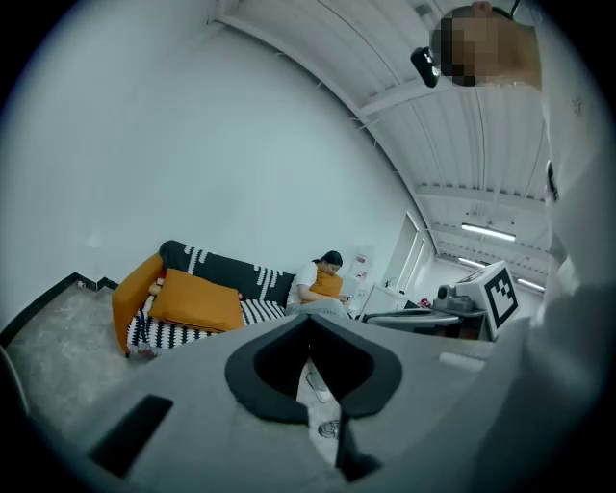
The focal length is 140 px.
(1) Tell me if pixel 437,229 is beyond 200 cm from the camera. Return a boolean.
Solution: true
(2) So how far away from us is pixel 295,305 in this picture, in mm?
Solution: 1183 mm from the camera.
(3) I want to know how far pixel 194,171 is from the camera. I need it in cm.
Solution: Estimated at 87.2 cm.
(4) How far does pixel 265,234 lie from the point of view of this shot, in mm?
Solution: The camera is 1308 mm from pixel 265,234.
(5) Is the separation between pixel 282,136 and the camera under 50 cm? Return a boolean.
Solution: false
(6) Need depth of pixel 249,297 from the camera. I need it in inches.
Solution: 48.1 in or so.
